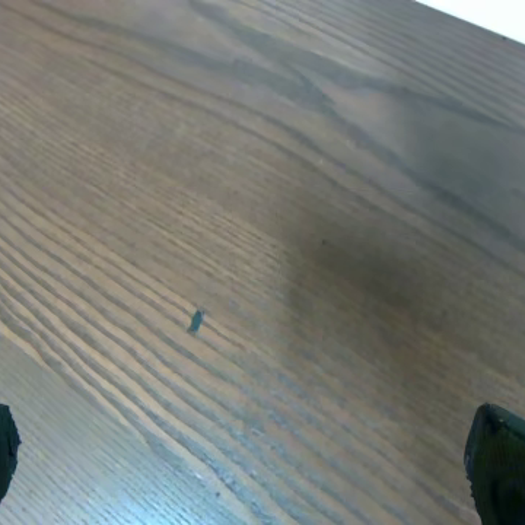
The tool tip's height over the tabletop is 181 millimetres.
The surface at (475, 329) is 0 millimetres above the tabletop.
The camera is 281 millimetres above the tabletop.
